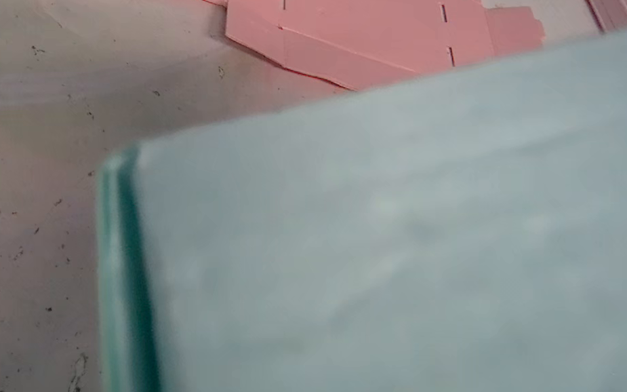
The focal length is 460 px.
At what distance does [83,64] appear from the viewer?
24.2 centimetres

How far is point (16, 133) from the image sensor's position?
0.686ft

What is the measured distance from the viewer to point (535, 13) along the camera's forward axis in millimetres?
493

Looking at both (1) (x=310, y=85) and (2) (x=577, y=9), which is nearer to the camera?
(1) (x=310, y=85)

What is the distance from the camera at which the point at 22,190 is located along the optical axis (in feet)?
0.658

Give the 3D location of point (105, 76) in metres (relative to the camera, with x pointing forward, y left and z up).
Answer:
(0.246, 0.122, 0.065)

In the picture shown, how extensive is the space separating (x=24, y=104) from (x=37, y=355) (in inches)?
4.85

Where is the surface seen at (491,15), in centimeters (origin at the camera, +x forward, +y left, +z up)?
(45.2, -15.0, 15.0)

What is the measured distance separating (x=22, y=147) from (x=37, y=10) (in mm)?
89

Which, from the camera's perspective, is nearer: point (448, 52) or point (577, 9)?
point (448, 52)

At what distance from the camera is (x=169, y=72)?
26.8cm

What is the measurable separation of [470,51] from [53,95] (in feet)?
1.094

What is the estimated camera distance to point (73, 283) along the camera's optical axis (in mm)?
198

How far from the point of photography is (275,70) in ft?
1.016

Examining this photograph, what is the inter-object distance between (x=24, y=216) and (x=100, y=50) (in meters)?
0.107

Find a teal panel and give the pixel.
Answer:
[483,285]

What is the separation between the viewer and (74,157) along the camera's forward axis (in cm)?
22.0
